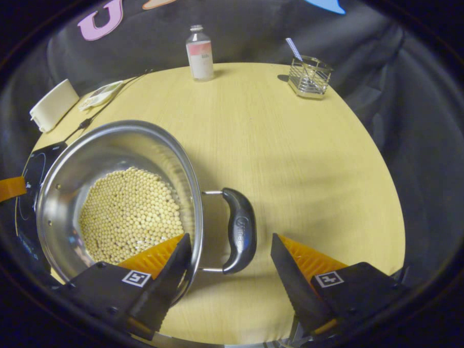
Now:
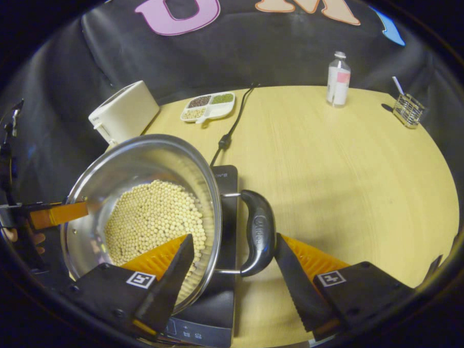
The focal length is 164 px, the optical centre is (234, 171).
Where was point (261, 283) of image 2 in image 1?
[233, 280]
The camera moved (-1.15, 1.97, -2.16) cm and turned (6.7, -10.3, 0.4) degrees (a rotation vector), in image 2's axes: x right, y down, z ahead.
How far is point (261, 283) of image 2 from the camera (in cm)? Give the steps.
Same point in image 1: (233, 280)
Lens distortion: too large to triangulate
Estimated depth ≈ 16.9 cm
